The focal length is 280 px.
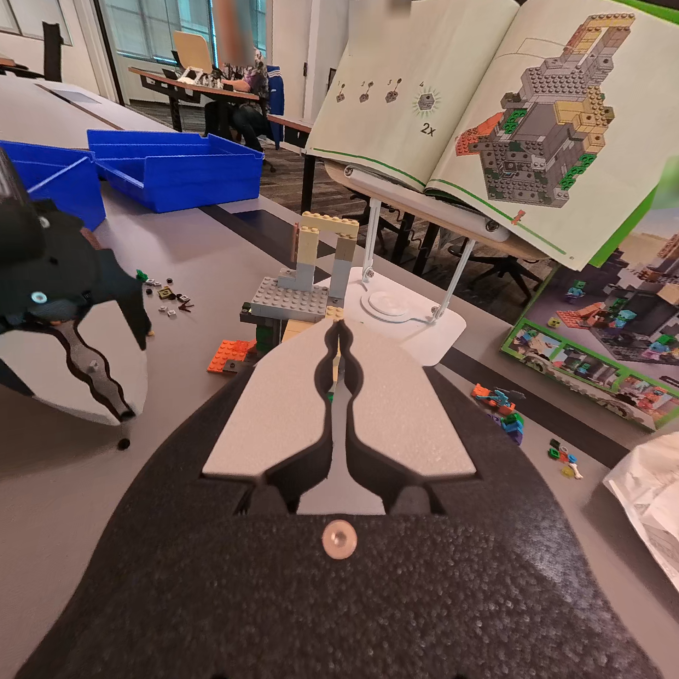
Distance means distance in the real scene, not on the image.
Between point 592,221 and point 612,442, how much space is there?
0.814 feet

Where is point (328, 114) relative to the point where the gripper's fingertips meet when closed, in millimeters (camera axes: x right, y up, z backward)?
(-15, 292, -237)

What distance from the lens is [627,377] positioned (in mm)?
338

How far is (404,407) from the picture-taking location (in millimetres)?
80

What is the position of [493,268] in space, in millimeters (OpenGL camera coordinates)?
(1152, 533, -2131)

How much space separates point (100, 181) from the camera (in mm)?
652

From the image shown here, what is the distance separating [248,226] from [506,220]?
505 millimetres

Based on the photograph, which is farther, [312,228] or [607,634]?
[312,228]

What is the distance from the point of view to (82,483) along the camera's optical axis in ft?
0.681

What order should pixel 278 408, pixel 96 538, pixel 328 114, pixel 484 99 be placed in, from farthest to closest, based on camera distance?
pixel 328 114, pixel 484 99, pixel 96 538, pixel 278 408

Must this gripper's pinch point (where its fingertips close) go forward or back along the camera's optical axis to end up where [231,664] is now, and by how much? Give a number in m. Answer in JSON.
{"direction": "back", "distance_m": 0.107}

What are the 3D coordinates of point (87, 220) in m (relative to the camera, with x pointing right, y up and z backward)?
(-0.403, 0.190, -0.457)

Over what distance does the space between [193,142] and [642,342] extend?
3.195ft

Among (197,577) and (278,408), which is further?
(278,408)

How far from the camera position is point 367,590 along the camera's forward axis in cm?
4.4

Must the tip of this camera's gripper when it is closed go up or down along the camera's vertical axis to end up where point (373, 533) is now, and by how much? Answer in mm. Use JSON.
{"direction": "down", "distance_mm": 43}

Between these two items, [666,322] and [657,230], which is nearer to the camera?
[657,230]

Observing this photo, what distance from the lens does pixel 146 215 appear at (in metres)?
0.561

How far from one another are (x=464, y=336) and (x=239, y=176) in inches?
24.18

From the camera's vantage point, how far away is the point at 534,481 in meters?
0.062

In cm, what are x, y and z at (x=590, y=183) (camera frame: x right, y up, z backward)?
(21.4, 13.3, -24.3)

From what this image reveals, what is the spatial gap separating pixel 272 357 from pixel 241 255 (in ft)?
1.508

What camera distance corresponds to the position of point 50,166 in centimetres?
46.2

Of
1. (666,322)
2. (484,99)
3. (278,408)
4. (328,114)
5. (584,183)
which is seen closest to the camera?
(278,408)

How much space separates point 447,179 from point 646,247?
0.716 feet

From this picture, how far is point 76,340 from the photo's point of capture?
292mm

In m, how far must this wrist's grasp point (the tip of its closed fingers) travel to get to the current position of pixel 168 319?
0.296
